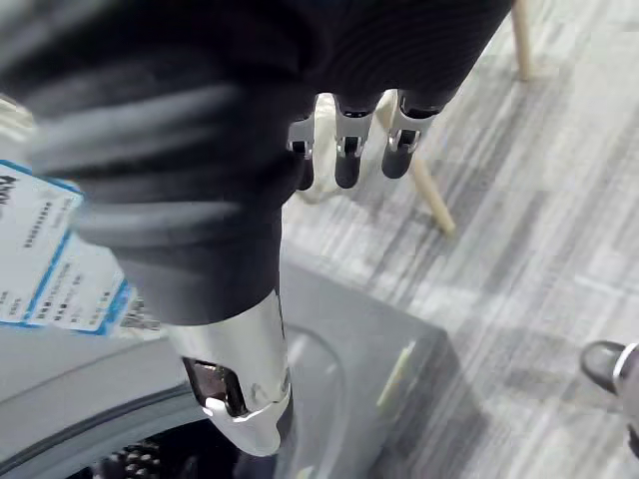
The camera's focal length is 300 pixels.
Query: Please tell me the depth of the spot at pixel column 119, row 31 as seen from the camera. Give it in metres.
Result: That's 0.036 metres.
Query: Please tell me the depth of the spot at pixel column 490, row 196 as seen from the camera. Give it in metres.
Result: That's 0.570 metres.
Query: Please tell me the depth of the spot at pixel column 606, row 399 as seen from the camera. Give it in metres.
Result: That's 0.405 metres.
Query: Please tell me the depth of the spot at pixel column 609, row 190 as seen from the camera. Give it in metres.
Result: That's 0.470 metres.
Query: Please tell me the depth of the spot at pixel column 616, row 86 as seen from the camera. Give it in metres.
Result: That's 0.503 metres.
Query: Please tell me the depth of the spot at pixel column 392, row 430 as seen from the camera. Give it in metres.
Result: That's 0.546 metres.
